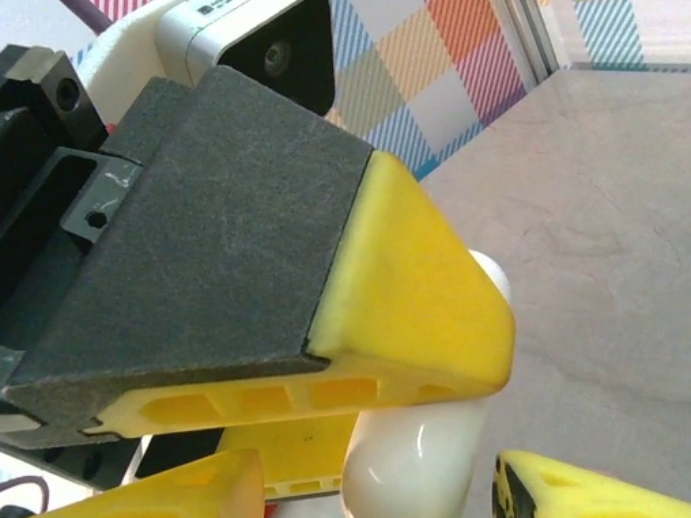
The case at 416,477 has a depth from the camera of 83 millimetres.
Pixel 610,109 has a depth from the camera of 580 millimetres.
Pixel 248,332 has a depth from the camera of 65 millimetres.
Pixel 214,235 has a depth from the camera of 72 millimetres.
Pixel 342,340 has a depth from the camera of 65 millimetres.
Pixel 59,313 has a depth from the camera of 66 millimetres.
